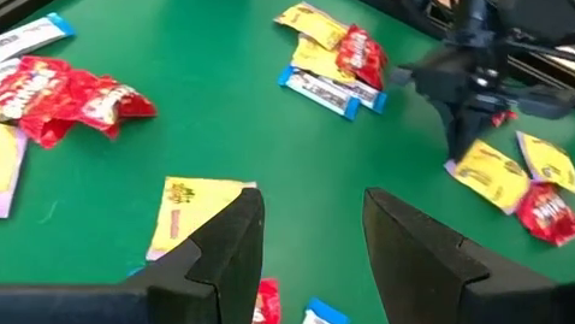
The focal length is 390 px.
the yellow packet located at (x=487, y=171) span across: 7.4cm.
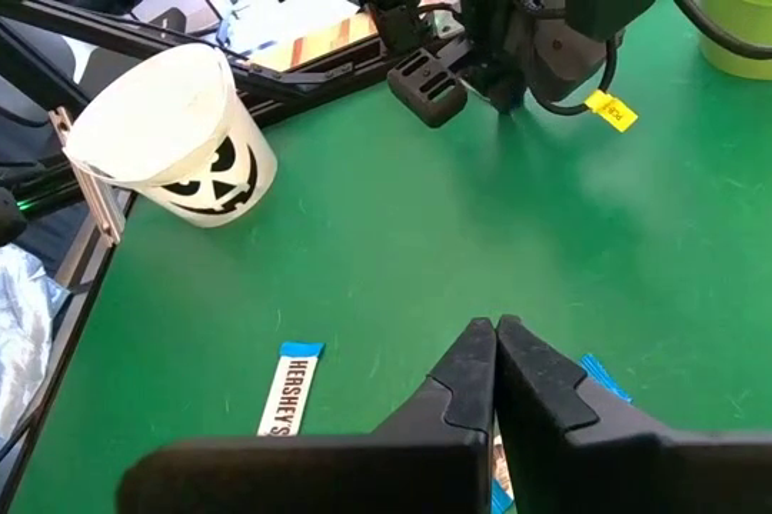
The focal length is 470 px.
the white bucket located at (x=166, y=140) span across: 12.9cm.
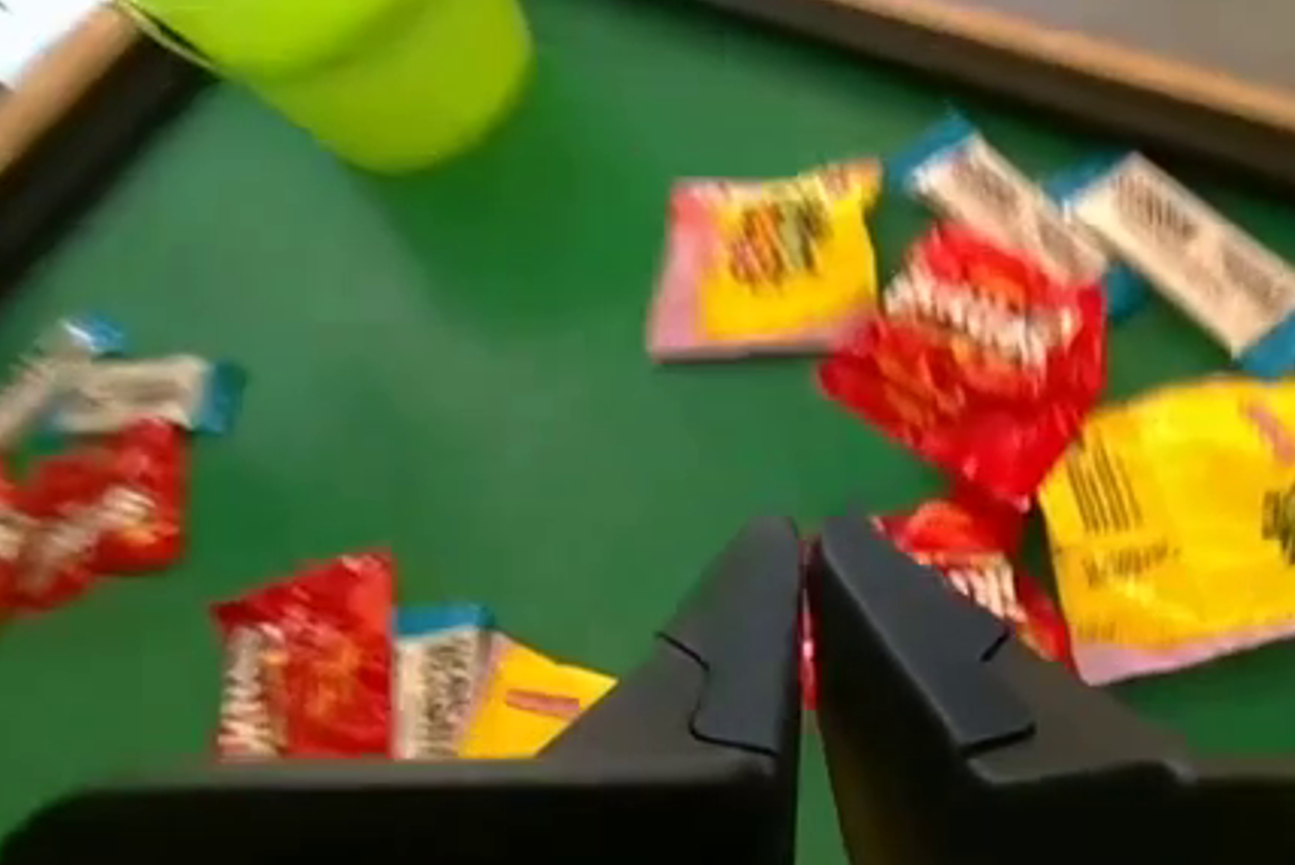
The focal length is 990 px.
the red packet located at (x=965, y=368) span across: 7.2cm.
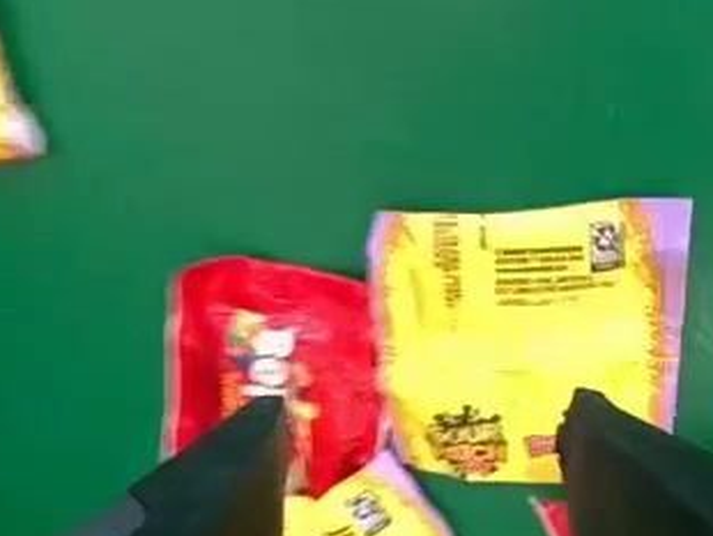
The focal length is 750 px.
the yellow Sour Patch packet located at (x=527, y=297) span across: 8.0cm.
